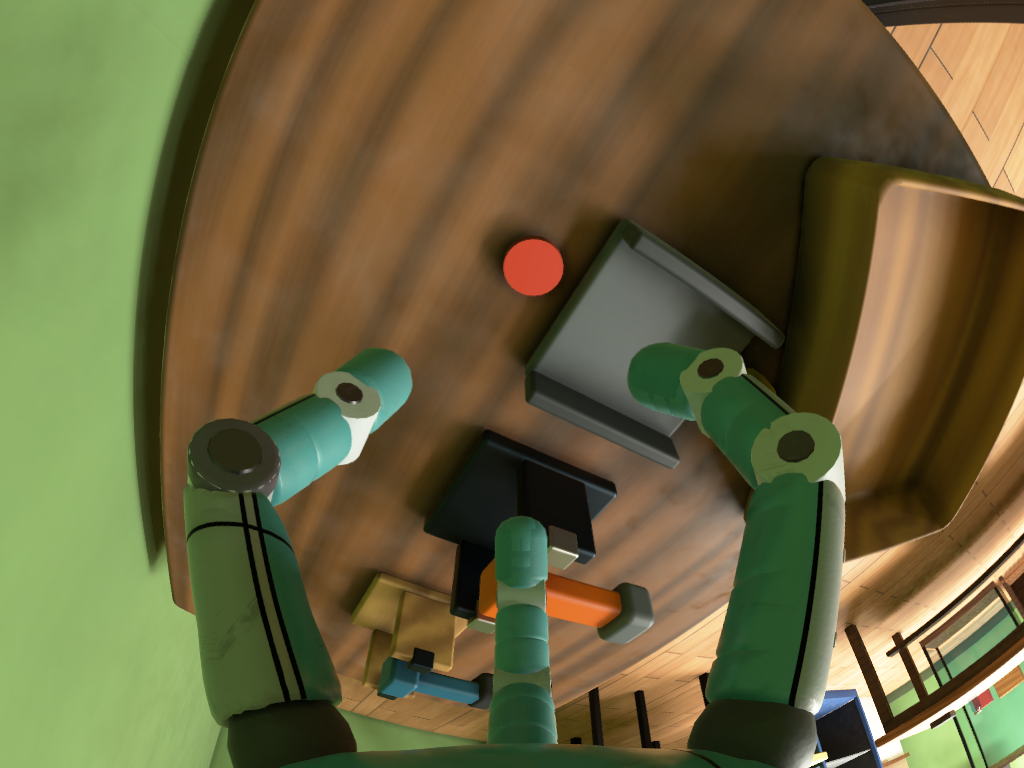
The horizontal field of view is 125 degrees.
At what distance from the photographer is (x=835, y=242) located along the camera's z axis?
0.656 feet

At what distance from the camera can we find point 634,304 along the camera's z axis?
9.88 inches

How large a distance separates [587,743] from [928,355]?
4163 millimetres

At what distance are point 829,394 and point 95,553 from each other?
640 millimetres

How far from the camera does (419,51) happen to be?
0.192 m

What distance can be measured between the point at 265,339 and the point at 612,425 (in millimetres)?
226

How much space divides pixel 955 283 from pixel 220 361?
1.800 feet

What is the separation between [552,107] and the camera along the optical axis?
0.208 m

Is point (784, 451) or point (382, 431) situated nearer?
point (784, 451)

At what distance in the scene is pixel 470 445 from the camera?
12.66 inches

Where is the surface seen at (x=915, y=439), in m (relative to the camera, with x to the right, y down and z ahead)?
(0.371, 0.051, 0.319)

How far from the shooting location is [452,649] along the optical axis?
37.2cm

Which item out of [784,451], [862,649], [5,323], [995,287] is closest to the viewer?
[784,451]

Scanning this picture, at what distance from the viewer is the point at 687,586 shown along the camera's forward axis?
0.420 meters

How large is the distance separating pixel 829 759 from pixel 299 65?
5.769 m

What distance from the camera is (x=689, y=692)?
8.213ft

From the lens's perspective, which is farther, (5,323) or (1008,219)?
(1008,219)

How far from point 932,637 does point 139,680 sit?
5.220 m

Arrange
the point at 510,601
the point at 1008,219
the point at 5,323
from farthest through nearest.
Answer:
the point at 1008,219 > the point at 5,323 > the point at 510,601

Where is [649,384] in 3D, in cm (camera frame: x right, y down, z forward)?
(3.0, 0.0, 9.8)

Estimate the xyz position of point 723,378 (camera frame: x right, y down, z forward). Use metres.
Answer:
(0.040, -0.001, 0.083)

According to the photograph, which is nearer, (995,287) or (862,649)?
(995,287)

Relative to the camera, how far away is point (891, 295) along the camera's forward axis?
0.249 metres
